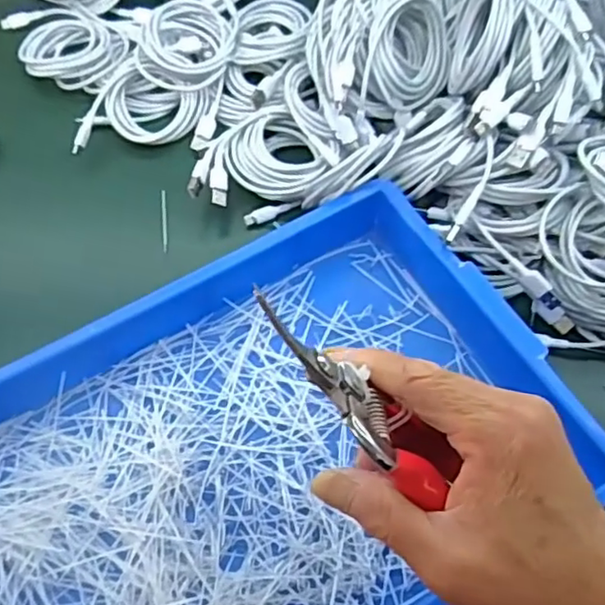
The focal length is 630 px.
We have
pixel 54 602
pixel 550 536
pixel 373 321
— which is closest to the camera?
pixel 550 536

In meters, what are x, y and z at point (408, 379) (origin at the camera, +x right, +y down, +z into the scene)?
(0.043, 0.032, 0.252)

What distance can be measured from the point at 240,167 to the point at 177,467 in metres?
0.26

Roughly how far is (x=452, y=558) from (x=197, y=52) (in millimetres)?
520

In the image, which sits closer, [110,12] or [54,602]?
[54,602]

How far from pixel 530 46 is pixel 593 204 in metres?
0.12

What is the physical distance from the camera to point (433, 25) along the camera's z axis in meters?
0.54

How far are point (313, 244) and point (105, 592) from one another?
11.93 inches

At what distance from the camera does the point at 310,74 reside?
56.1cm

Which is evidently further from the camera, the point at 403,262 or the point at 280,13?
the point at 280,13

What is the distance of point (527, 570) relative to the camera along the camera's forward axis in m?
0.22

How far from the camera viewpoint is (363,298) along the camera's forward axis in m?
0.49

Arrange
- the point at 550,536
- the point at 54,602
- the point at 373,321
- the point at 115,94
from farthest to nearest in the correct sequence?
1. the point at 115,94
2. the point at 373,321
3. the point at 54,602
4. the point at 550,536

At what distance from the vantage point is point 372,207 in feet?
1.72

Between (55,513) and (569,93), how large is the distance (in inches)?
18.00

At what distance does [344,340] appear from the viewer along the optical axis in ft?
1.56

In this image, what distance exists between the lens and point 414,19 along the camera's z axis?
561mm

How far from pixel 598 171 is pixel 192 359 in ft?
1.04

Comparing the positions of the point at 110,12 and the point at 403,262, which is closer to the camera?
the point at 403,262

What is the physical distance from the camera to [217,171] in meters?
0.54

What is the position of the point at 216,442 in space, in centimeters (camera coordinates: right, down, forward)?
(-6.1, 10.0, 43.3)

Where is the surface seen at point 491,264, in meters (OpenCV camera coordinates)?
(0.144, -0.026, 0.484)

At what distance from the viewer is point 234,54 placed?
1.970 feet
